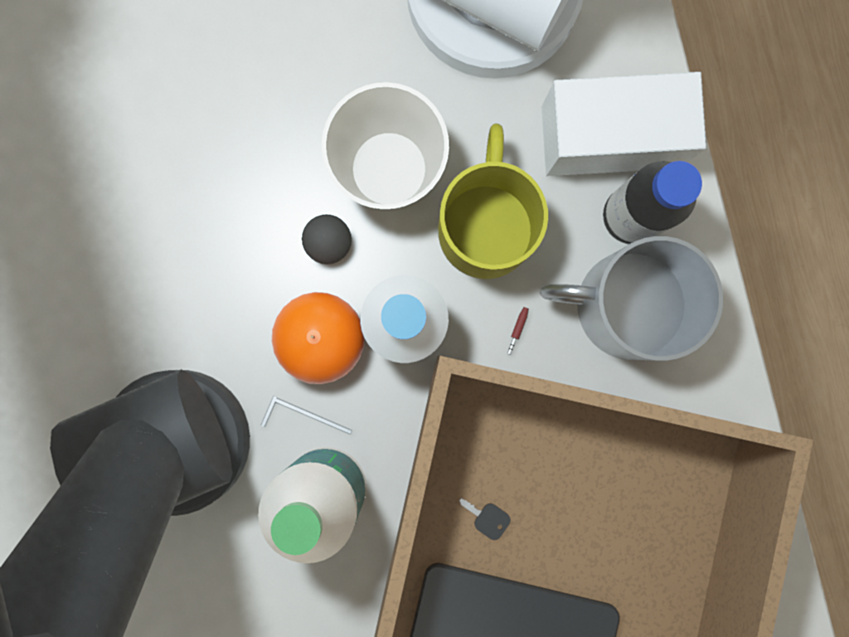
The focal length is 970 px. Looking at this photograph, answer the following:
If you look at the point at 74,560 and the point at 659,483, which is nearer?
the point at 74,560

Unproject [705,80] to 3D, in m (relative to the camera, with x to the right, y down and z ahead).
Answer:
(0.484, -0.408, 1.668)

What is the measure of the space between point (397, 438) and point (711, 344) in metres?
0.264

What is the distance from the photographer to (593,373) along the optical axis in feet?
2.561

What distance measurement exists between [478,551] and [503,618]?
54 millimetres

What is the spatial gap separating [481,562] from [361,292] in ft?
0.773

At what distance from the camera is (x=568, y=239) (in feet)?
2.574

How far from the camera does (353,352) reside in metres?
0.730

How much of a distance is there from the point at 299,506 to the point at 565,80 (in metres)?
0.362

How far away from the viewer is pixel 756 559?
0.685 m

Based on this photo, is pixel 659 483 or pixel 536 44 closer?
pixel 536 44

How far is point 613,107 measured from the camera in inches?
28.00

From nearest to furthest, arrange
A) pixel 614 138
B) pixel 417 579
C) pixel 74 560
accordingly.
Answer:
pixel 74 560 → pixel 614 138 → pixel 417 579

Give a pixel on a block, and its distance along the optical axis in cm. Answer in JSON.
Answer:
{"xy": [622, 123], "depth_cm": 71.1}

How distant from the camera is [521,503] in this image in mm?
773

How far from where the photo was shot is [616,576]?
0.771 meters

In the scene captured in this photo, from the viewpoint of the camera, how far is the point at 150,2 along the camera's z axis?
2.595ft

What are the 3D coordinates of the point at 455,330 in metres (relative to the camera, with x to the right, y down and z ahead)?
(0.025, 0.010, 0.781)

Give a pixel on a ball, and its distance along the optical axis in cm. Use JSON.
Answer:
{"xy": [326, 239], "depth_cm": 74.4}
